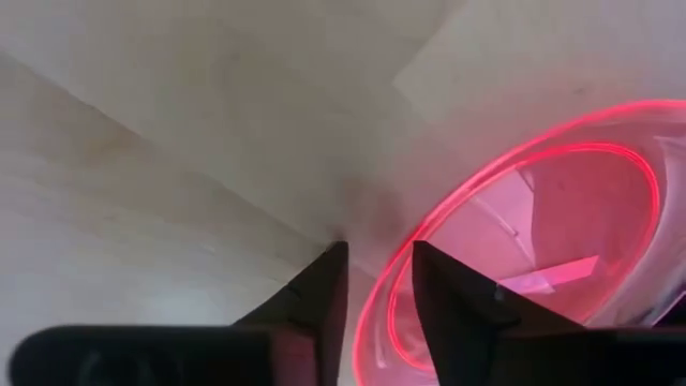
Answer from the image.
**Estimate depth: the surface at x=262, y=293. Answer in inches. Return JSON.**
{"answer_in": 4.7}

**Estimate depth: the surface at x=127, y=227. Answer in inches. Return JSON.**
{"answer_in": 3.8}

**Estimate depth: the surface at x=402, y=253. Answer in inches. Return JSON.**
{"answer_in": 4.6}

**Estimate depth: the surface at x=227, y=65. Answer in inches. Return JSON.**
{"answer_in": 3.2}

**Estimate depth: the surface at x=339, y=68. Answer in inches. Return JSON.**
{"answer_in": 3.4}

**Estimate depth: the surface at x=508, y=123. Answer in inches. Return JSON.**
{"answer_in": 4.1}

